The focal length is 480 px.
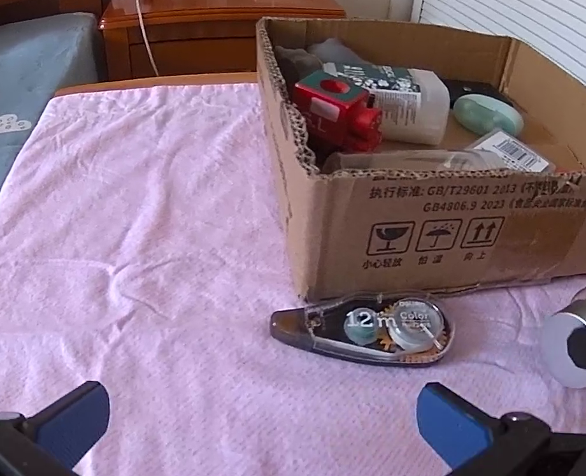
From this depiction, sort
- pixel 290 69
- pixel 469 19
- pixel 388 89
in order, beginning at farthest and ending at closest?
pixel 469 19 → pixel 290 69 → pixel 388 89

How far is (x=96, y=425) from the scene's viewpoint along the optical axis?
11.5 cm

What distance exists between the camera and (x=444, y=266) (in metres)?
0.228

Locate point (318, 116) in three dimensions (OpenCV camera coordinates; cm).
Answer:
(1.5, -7.0, 26.9)

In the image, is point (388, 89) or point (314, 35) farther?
point (314, 35)

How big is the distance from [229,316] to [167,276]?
0.041 meters

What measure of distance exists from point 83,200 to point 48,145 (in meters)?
0.086

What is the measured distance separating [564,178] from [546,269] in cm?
6.5

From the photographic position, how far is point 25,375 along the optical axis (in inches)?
7.46

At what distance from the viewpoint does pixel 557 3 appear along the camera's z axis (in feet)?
2.288

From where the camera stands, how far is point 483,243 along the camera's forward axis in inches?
8.69

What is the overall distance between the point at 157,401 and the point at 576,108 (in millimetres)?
369

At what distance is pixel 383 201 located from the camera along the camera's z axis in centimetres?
19.3

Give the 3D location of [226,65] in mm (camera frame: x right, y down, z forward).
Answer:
(-128, -346, 899)

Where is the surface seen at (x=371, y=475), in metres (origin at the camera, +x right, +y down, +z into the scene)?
(0.032, 0.093, 0.170)

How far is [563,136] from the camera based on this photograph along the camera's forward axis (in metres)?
0.353

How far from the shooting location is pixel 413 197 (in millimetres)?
194

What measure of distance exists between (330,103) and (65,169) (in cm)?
18.8

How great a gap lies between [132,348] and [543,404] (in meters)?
0.199

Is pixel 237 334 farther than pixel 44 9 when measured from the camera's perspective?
No

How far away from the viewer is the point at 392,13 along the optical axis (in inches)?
50.38

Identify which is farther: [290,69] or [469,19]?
[469,19]

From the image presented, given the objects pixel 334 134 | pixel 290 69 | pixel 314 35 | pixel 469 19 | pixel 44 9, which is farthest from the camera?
pixel 469 19
